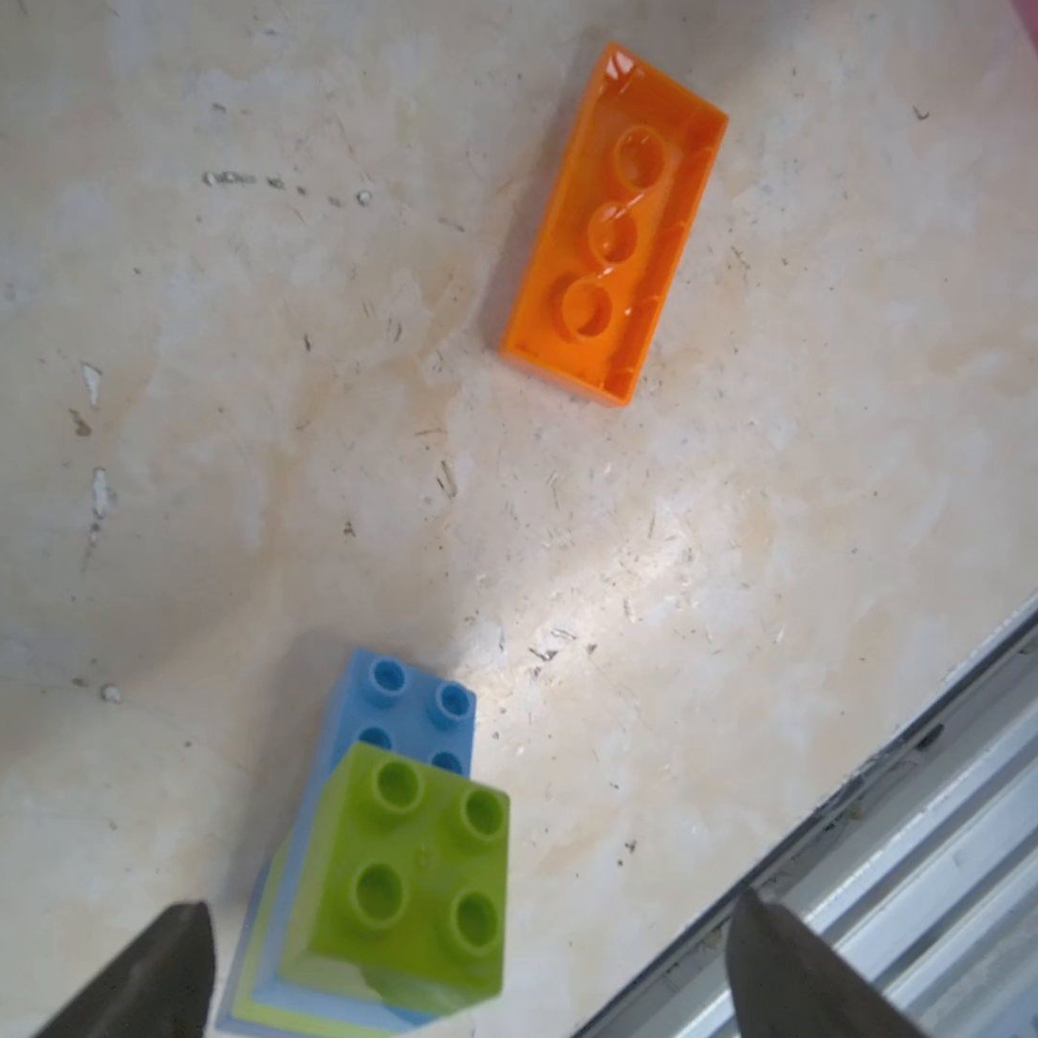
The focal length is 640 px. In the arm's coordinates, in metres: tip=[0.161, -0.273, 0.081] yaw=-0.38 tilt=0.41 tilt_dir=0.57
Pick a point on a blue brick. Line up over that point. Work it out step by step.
Blue brick: at (394, 708)
Where the gripper would land: (452, 907)
Error right in the picture: about -0.002 m
Error up in the picture: about 0.016 m
Picture right, in the arm's axes = (cos(yaw), sin(yaw)) = (cos(-0.38), sin(-0.38)) = (0.929, -0.371)
Picture up, in the arm's axes = (-sin(yaw), cos(yaw)) = (0.371, 0.929)
Move = error right * picture right + error up * picture up = -0.002 * (0.929, -0.371) + 0.016 * (0.371, 0.929) = (0.004, 0.016) m
New position = tip + move = (0.161, -0.273) + (0.004, 0.016) = (0.165, -0.257) m
Length of the move = sqrt(0.004^2 + 0.016^2) = 0.016 m
Lined up before moving (within 0.02 m)? 0.016 < 0.02, so yes
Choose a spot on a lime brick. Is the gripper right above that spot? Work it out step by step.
Lime brick: at (413, 874)
Where the gripper would land: (452, 907)
Error right in the picture: about -0.005 m
Error up in the picture: about 0.004 m
Picture right, in the arm's axes = (cos(yaw), sin(yaw)) = (cos(-0.38), sin(-0.38)) = (0.929, -0.371)
Picture up, in the arm's axes = (-sin(yaw), cos(yaw)) = (0.371, 0.929)
Move = error right * picture right + error up * picture up = -0.005 * (0.929, -0.371) + 0.004 * (0.371, 0.929) = (-0.003, 0.006) m
New position = tip + move = (0.161, -0.273) + (-0.003, 0.006) = (0.158, -0.267) m
Length of the move = sqrt((-0.003)^2 + 0.006^2) = 0.007 m
Lined up (within 0.02 m)? 0.007 < 0.02, so yes
